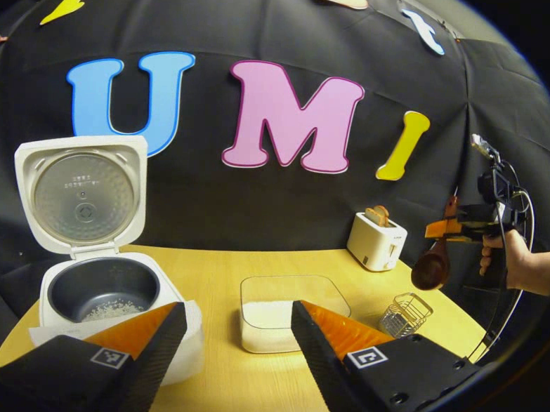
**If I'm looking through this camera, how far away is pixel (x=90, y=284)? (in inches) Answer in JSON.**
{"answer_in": 12.0}

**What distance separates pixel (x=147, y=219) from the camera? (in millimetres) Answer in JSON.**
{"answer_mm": 577}

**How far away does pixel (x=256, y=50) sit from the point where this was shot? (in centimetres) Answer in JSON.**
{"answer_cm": 41.4}

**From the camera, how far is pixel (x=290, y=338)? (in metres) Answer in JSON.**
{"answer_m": 0.318}

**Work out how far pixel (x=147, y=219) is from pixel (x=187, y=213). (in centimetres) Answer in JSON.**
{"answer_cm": 12.7}

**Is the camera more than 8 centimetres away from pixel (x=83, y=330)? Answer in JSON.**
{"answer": true}

